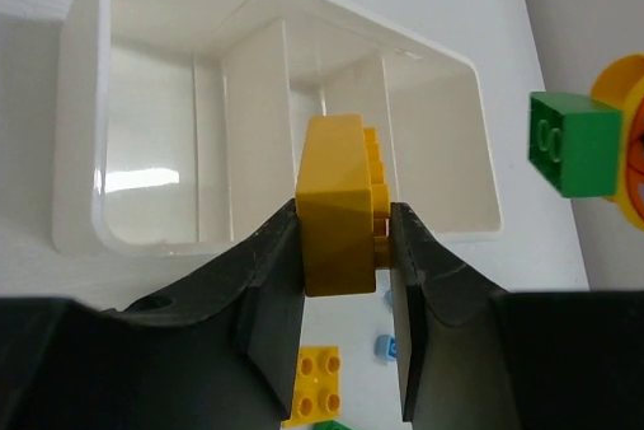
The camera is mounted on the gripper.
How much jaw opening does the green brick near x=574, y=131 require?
about 3.5 centimetres
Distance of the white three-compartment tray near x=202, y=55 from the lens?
about 31.2 centimetres
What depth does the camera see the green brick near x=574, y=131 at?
about 17.4 centimetres
